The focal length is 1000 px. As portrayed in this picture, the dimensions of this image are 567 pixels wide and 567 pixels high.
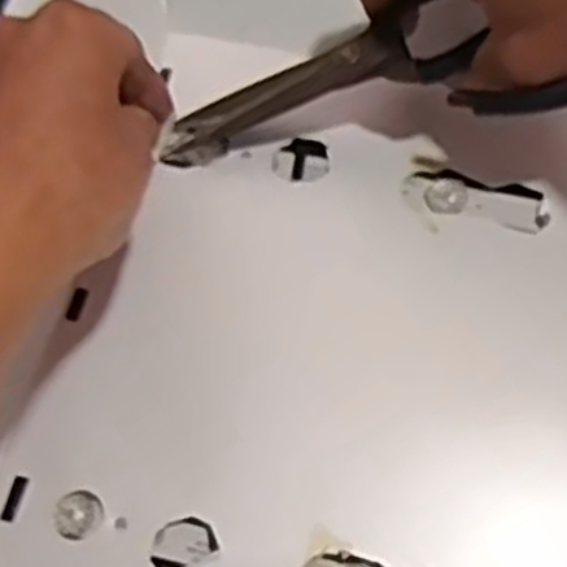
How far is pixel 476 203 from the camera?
400 mm

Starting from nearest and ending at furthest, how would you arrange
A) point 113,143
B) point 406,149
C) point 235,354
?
point 113,143 < point 235,354 < point 406,149

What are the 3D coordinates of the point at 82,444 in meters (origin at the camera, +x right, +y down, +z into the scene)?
(-0.073, 0.059, 0.362)

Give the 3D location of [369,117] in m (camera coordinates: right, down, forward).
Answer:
(0.035, -0.068, 0.421)

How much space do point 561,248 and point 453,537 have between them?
4.72 inches

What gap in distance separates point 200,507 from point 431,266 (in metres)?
0.126

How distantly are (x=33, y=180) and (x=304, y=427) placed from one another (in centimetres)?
13.0

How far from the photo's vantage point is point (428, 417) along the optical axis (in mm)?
355

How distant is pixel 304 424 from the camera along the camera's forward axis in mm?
358

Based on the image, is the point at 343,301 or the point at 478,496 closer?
the point at 478,496

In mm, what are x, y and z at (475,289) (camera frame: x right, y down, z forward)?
(72, 3, 375)

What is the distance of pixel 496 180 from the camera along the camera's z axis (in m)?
0.405

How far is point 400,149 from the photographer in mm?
415

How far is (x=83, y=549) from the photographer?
1.118 feet

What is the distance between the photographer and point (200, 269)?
1.295 feet

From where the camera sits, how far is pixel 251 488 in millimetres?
350

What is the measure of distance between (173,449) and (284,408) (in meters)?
0.043

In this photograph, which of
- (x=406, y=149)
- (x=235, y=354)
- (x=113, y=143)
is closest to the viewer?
(x=113, y=143)

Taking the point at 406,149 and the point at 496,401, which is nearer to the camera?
the point at 496,401

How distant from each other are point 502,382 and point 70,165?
0.167m

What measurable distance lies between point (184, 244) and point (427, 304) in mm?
99

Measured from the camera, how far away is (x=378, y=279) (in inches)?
15.08
